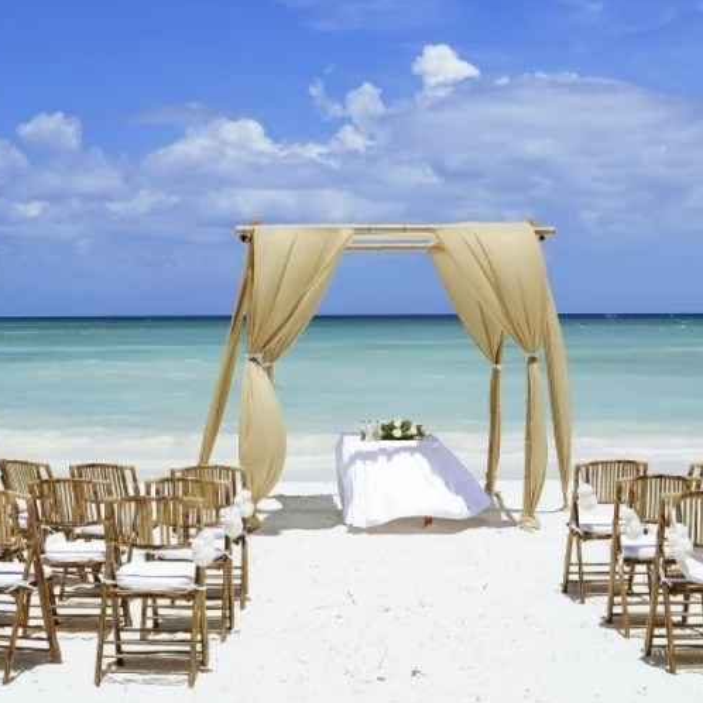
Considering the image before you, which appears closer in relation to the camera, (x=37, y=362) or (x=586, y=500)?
(x=586, y=500)

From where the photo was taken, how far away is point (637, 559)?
578cm

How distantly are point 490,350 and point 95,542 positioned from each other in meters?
5.44

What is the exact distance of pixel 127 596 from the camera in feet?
16.6

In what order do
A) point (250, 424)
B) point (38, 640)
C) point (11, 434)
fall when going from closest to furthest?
1. point (38, 640)
2. point (250, 424)
3. point (11, 434)

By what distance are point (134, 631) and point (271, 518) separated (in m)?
3.78

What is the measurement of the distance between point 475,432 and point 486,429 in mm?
389

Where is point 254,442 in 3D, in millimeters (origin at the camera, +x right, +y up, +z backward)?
(-777, -732, -8660)

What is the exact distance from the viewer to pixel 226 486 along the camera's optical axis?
630 cm

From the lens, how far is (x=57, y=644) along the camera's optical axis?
17.6 ft

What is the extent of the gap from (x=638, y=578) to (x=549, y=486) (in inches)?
159

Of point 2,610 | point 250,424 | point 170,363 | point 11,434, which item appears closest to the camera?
point 2,610

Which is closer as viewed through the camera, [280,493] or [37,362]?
[280,493]

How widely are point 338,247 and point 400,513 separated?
2241mm

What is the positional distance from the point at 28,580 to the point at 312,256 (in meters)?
4.40

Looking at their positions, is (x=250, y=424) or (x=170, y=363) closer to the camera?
(x=250, y=424)

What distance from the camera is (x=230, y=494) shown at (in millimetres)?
6481

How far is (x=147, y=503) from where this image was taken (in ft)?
16.5

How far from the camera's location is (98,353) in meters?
42.0

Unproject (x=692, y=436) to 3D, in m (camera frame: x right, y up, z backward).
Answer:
(5.35, -1.34, -17.13)

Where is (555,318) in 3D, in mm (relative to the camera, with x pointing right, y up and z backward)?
(1700, 276, -9082)

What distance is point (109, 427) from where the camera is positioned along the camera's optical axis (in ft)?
61.9

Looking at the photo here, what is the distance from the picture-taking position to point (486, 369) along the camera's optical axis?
111 feet
